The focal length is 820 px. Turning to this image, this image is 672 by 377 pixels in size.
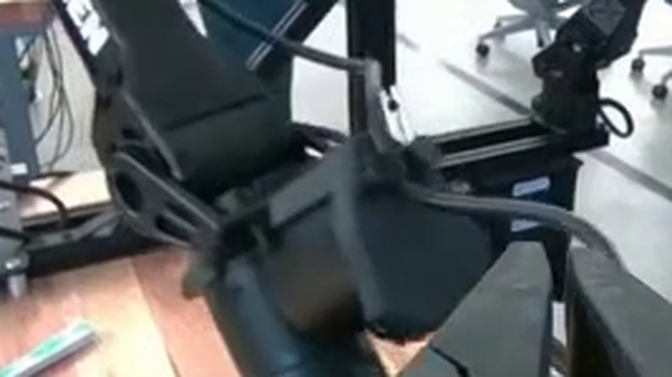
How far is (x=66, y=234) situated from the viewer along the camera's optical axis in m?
0.712

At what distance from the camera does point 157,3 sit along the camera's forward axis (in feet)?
1.261

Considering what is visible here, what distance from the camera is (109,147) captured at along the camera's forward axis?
0.376 m

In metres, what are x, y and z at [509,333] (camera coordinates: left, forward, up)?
(-0.017, 0.076, -0.014)

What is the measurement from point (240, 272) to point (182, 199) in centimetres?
3.7

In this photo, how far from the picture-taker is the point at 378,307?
0.292 metres

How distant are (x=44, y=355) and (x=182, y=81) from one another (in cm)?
30.3

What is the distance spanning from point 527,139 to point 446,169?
0.108 metres

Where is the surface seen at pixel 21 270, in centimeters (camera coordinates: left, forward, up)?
(23.4, 68.0, -6.1)

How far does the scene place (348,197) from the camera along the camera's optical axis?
0.991ft

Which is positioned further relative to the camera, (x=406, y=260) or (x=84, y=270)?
(x=84, y=270)

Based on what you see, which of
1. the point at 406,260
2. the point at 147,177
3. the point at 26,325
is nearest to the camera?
the point at 406,260

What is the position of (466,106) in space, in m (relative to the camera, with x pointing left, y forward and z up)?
(-0.506, 3.080, 0.313)

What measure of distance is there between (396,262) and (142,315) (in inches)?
15.15

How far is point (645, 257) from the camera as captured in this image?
2214mm

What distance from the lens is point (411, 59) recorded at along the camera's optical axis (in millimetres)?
3605

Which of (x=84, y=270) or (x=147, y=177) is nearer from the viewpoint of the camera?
(x=147, y=177)

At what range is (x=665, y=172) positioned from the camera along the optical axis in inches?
105.36

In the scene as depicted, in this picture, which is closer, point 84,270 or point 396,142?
point 396,142

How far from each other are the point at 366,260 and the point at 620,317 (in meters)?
0.219

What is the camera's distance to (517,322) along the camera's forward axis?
79mm

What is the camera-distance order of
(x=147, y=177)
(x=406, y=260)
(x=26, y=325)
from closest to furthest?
1. (x=406, y=260)
2. (x=147, y=177)
3. (x=26, y=325)
